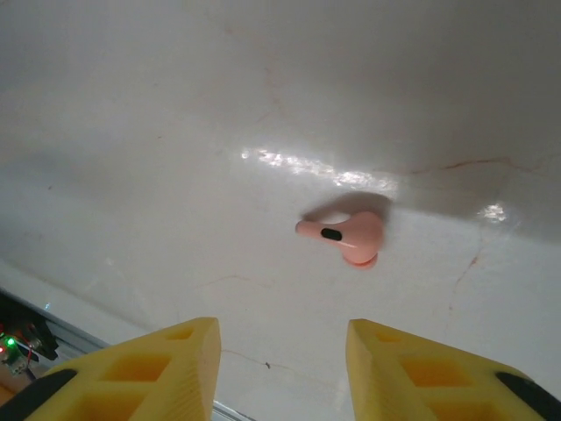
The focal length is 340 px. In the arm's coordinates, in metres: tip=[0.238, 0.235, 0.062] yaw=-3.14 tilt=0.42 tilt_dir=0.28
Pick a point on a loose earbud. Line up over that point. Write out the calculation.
Loose earbud: pixel (346, 235)
Spot straight below the gripper: (332, 238)
Error right in the image ≈ 0.008 m
Error up in the image ≈ 0.013 m
Image right, in the arm's axes = (cos(yaw), sin(yaw)) = (cos(-3.14), sin(-3.14)) = (-1.000, -0.002)
Image up, in the arm's axes = (-sin(yaw), cos(yaw)) = (0.002, -1.000)
Move = error right * image right + error up * image up = 0.008 * (-1.000, -0.002) + 0.013 * (0.002, -1.000) = (-0.008, -0.013) m
Target = tip + move = (0.238, 0.235) + (-0.008, -0.013) = (0.230, 0.222) m
Distance to move = sqrt((-0.008)^2 + (-0.013)^2) = 0.015 m
Already lined up (within 0.02 m)? 0.015 < 0.02, so yes
